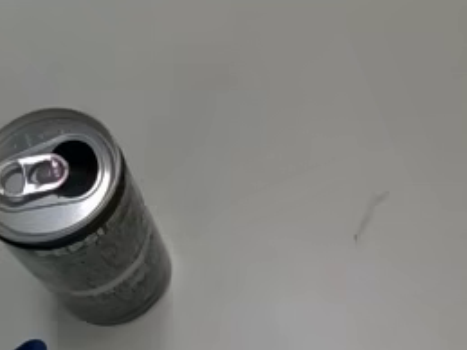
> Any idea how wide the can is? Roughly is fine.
5 cm.
